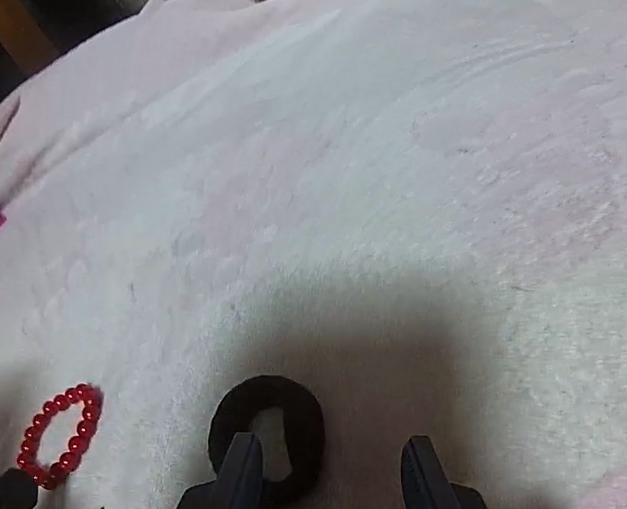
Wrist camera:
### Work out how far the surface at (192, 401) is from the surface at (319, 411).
61 mm

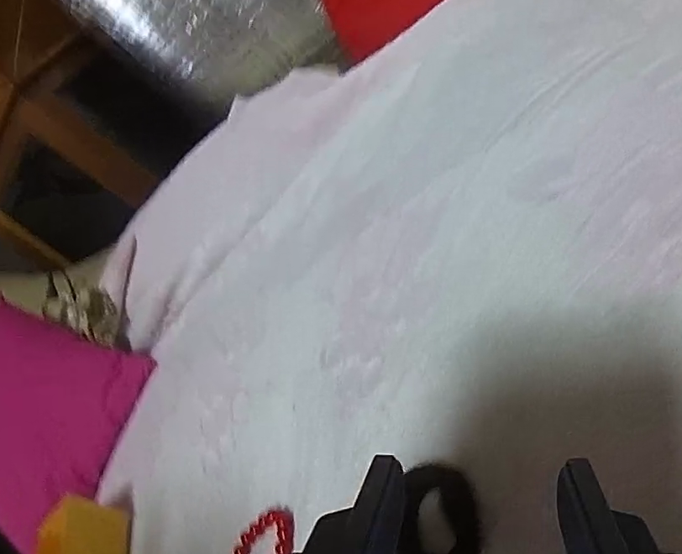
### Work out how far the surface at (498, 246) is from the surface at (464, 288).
26 mm

